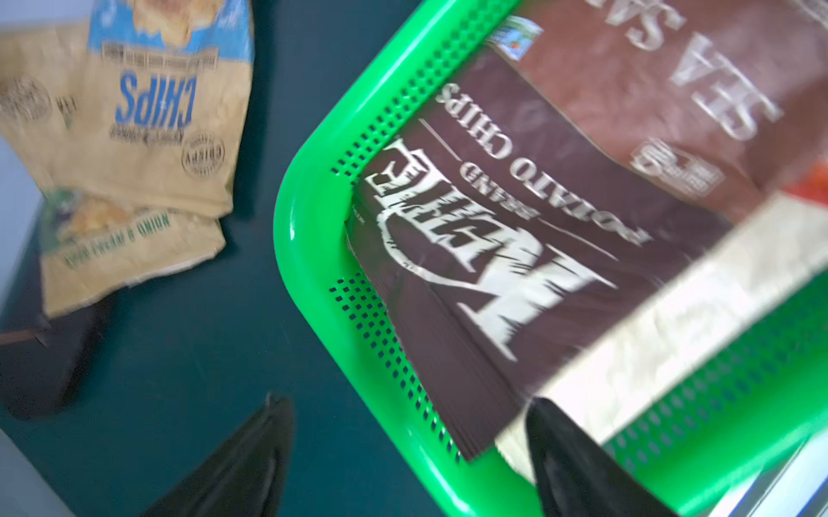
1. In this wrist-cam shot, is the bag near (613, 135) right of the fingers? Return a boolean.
true
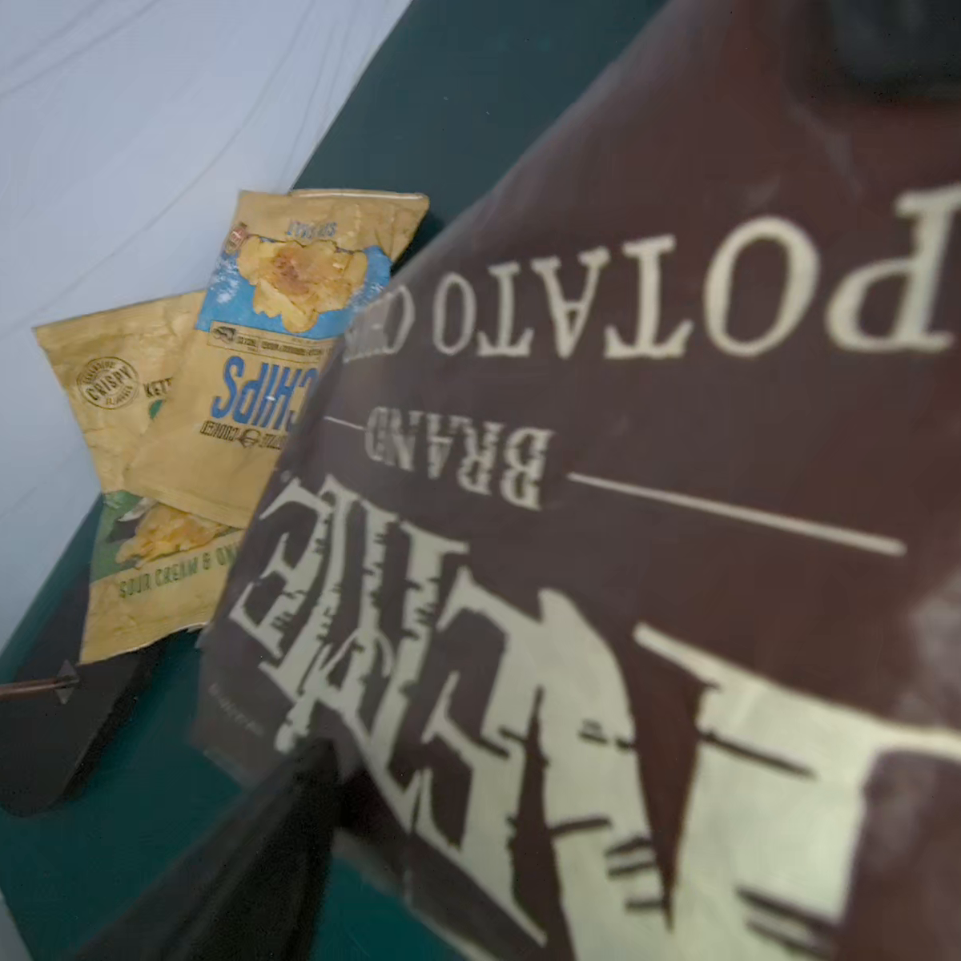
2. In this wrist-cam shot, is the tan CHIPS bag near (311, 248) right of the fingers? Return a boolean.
false
